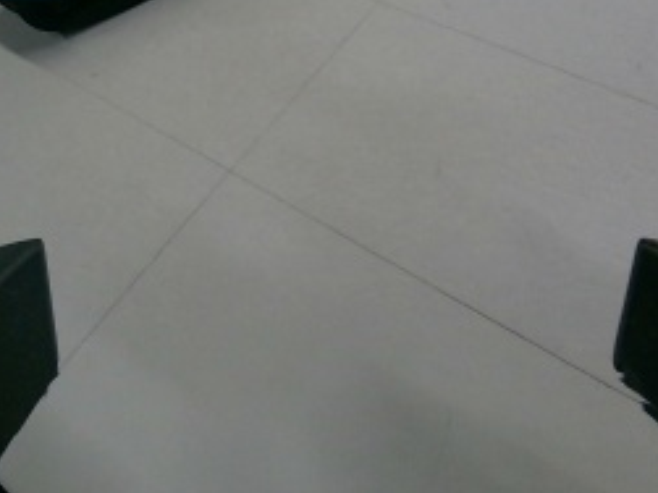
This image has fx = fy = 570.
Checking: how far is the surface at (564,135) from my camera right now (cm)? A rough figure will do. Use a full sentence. The camera depth at the surface at (564,135) is 19 centimetres.
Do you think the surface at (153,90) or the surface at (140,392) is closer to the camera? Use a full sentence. Of the two, the surface at (153,90) and the surface at (140,392), the one nearest the camera is the surface at (140,392).
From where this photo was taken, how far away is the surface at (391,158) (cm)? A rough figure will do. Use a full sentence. From the viewpoint of this photo, the surface at (391,158) is 19 centimetres away.
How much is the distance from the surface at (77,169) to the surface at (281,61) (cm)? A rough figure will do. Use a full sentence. Going straight from the surface at (77,169) to the surface at (281,61) covers 8 centimetres.
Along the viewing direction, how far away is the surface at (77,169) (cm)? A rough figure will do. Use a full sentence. Looking through the camera, the surface at (77,169) is about 19 centimetres away.
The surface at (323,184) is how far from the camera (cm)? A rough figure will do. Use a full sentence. The range from the camera to the surface at (323,184) is 18 centimetres.
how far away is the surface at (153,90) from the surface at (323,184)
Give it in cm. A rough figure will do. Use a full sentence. The distance of the surface at (323,184) from the surface at (153,90) is about 8 centimetres.
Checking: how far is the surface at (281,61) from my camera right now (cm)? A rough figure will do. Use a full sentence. Along the camera's viewing axis, the surface at (281,61) is 21 centimetres out.
